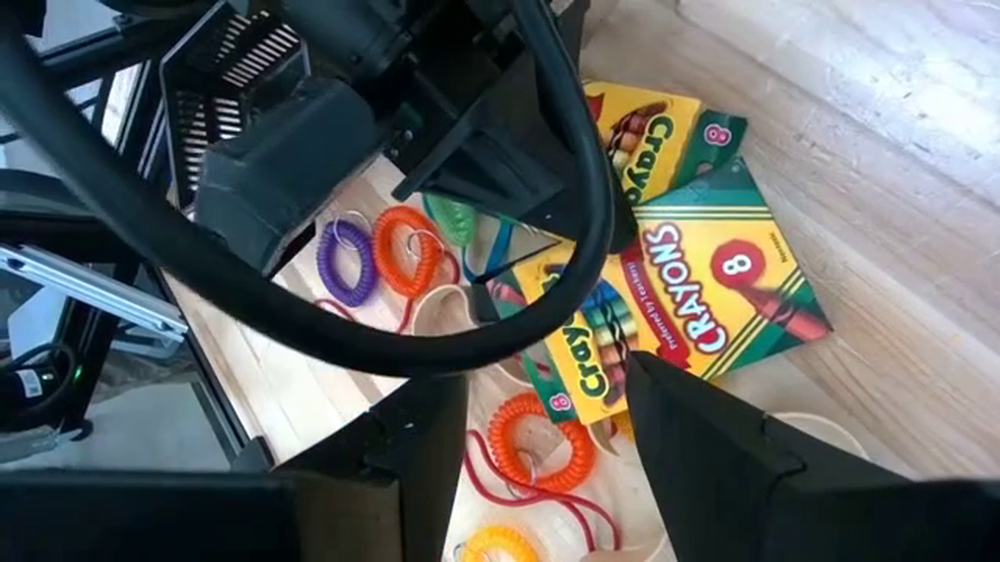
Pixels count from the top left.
Query: Could you tell me the side and height adjustment to line the gripper up with the orange coil seen at column 522, row 406?
1) 0 mm to the left; 89 mm up 2) 0 mm to the left; 89 mm down
Result: 2) 0 mm to the left; 89 mm down
Query: How far is the crayon box seen at column 703, row 298 from the end effector fingertips?
1) 424 mm 2) 861 mm 3) 102 mm 4) 208 mm
Result: 3) 102 mm
Query: How far across, left or right, is the purple coil seen at column 352, row 295 from the jaws?
1) 103 mm to the right 2) 103 mm to the left
Result: 2) 103 mm to the left
Query: Camera-to-orange coil seen at column 522, row 406 range?
1) 124 mm 2) 249 mm
Result: 2) 249 mm
Query: Going 100 mm along the direction the fingers point: short of the purple coil seen at column 352, row 295 still?
1) No 2) Yes
Result: 2) Yes
